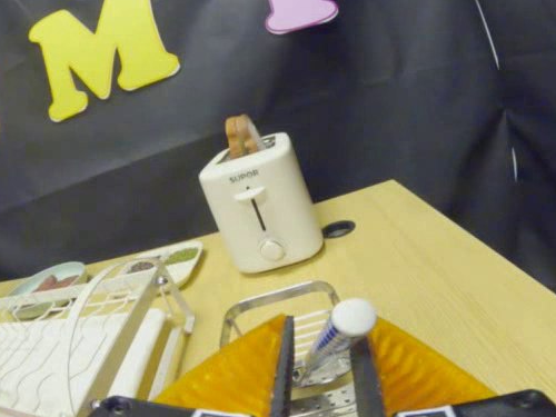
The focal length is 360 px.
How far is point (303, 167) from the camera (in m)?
0.757
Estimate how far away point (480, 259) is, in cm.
33.2
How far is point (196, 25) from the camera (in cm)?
65.2
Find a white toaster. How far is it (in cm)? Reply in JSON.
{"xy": [252, 186], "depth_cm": 41.1}
